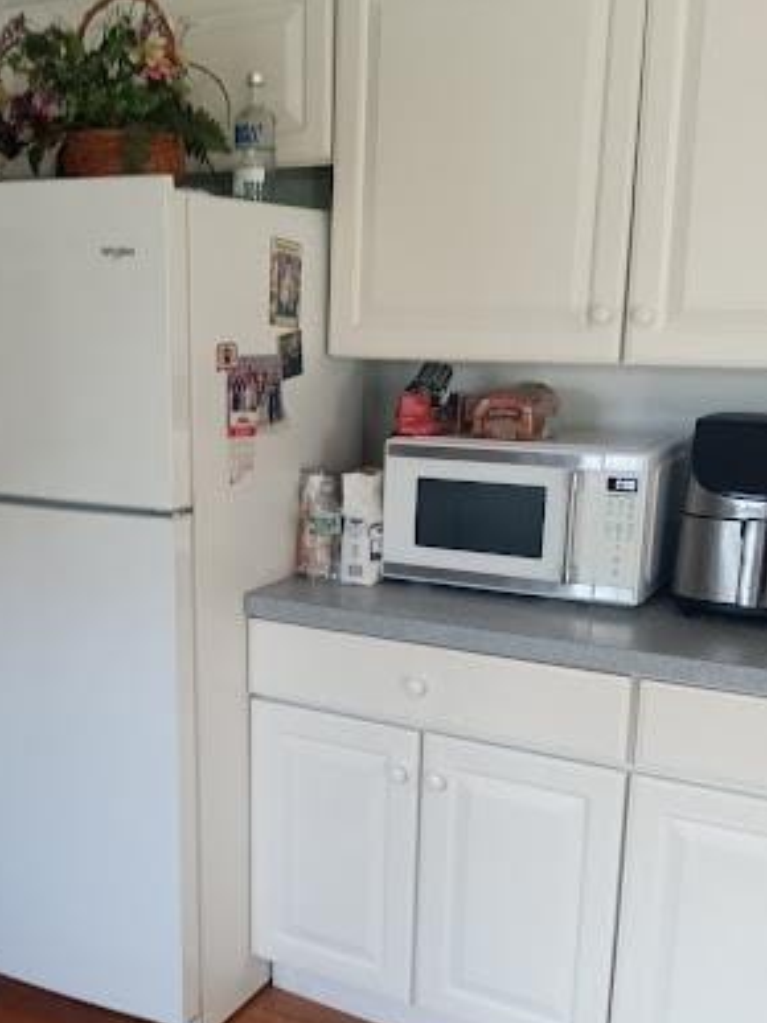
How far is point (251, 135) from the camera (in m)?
2.344
